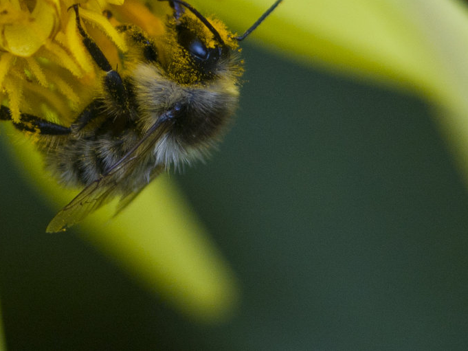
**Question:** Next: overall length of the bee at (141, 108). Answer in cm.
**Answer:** ~1.5 cm

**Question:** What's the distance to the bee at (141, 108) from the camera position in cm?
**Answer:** ~6.2 cm

